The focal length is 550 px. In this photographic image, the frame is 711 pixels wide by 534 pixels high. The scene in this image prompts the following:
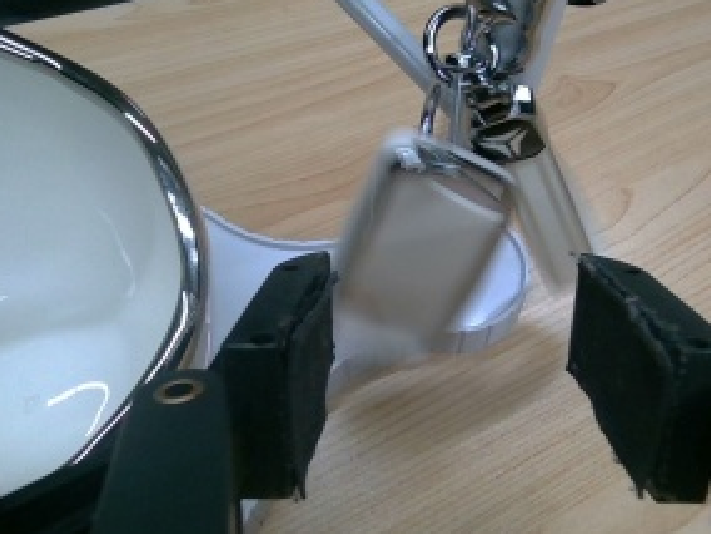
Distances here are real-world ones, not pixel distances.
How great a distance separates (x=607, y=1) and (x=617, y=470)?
28.5 centimetres

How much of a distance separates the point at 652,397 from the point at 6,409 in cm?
17.3

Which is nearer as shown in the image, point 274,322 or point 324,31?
point 274,322

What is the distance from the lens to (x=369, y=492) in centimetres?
16.6

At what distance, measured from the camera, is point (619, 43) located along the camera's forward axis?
11.64 inches

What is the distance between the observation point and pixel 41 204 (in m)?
0.158

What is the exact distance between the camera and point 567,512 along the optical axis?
0.160m

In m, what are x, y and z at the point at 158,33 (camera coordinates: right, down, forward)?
(-0.104, -0.124, 0.297)

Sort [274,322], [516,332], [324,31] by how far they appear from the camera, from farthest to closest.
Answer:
[324,31]
[516,332]
[274,322]

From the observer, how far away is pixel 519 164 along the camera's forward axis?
12.9 cm

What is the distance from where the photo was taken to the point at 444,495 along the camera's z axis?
0.164 m

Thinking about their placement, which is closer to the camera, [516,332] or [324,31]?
[516,332]

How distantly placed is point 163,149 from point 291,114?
14.2 cm

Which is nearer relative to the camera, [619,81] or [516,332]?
[516,332]

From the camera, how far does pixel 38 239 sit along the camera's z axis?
0.534 feet

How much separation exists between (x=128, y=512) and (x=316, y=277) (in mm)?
48

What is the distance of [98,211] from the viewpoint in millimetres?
160

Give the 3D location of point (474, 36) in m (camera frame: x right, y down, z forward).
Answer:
(0.025, -0.048, 0.111)

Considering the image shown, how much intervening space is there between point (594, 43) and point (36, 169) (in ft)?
0.923

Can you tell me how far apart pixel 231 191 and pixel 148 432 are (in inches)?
7.17

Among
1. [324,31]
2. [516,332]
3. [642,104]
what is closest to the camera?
[516,332]

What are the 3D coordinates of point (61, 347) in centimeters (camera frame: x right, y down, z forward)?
(-8.9, 2.5, 17.3)

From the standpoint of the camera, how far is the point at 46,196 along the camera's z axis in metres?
0.157
